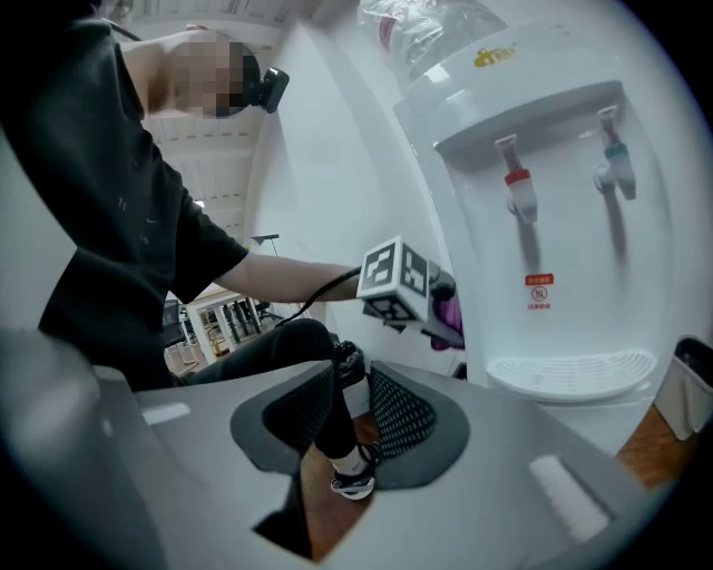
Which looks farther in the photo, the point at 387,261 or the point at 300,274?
the point at 300,274

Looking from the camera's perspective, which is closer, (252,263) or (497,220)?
(497,220)

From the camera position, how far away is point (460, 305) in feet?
0.597

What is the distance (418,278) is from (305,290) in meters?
0.193

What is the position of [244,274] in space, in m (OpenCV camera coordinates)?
(-0.212, -0.015, 0.290)

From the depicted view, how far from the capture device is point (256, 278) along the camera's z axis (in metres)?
0.290

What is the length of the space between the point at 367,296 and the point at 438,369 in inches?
22.00

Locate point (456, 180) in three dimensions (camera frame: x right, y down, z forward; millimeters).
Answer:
(111, -111, 151)

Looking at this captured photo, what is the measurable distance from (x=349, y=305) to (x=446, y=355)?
470 millimetres

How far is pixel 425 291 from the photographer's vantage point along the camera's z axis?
7.00 inches

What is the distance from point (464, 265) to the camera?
0.167m

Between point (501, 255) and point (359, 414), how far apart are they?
799 mm

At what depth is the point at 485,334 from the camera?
0.541 ft

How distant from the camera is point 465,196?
153 mm

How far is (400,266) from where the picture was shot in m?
0.163

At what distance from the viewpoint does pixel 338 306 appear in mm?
875
